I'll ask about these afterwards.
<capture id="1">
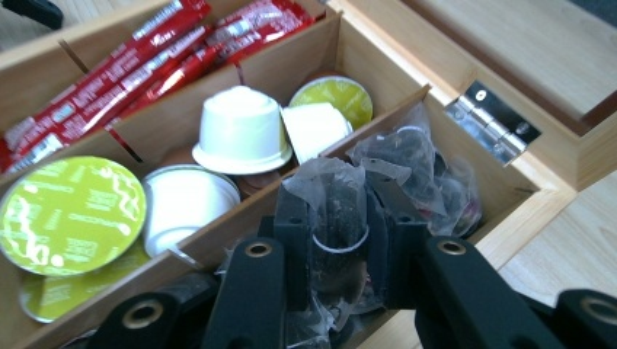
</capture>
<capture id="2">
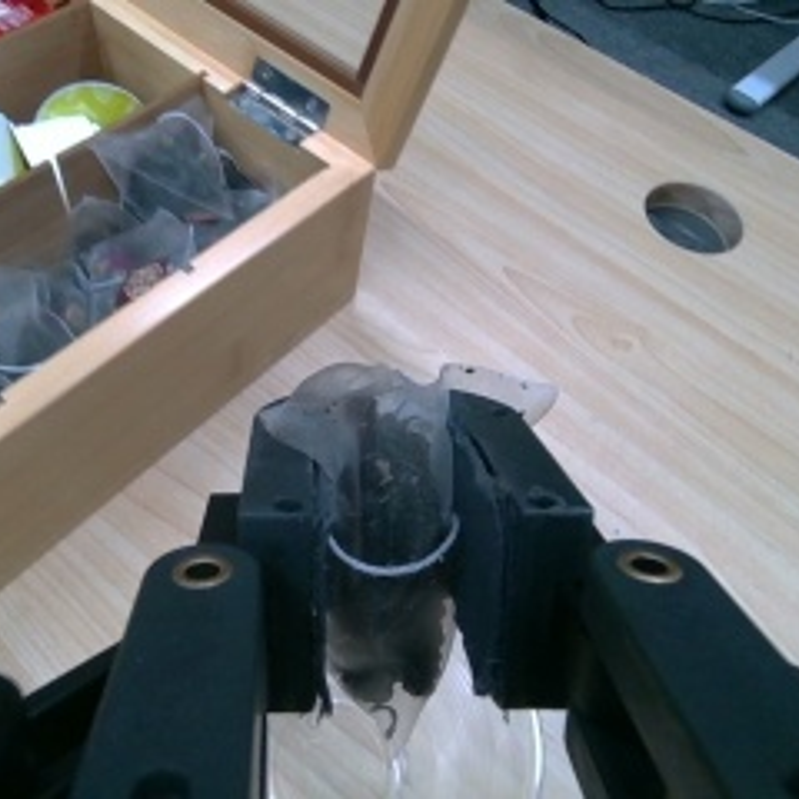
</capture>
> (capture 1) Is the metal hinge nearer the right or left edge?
Right.
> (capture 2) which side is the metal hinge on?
Left.
